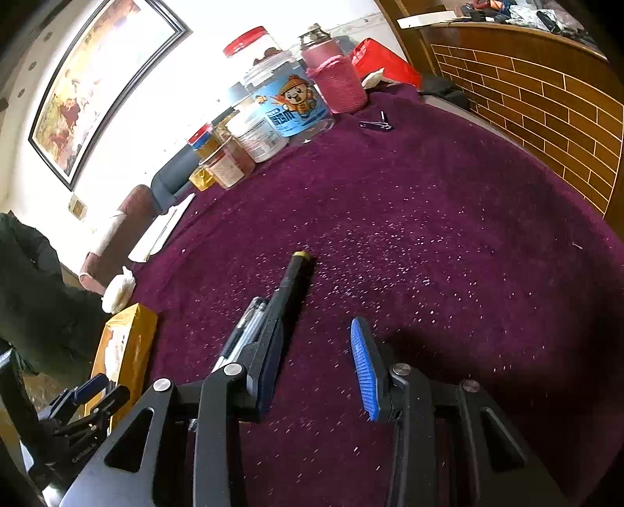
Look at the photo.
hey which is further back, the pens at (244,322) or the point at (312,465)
the pens at (244,322)
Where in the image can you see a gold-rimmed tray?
no gold-rimmed tray in view
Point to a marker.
(289,285)
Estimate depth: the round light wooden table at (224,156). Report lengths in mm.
can't see any round light wooden table
